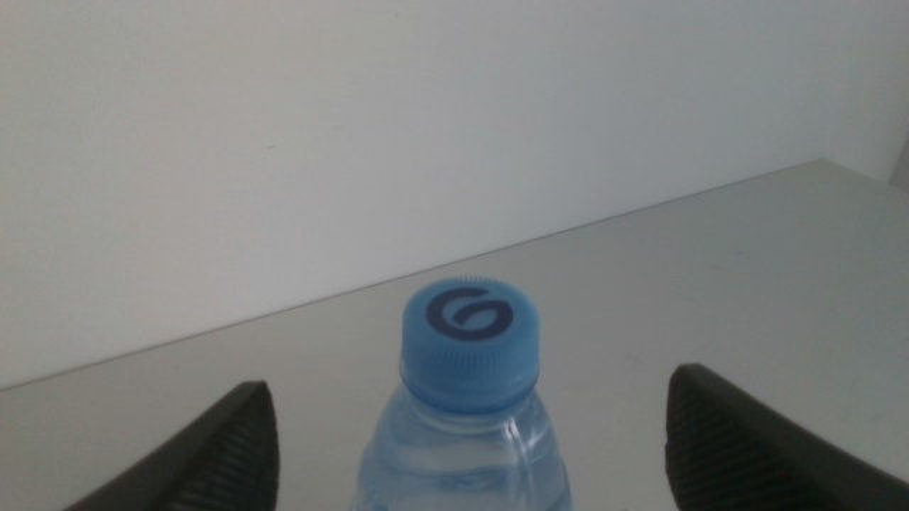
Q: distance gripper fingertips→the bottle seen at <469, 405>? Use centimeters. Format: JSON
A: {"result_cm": 23.3}
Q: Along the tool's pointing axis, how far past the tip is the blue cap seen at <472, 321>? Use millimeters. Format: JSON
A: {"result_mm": 269}
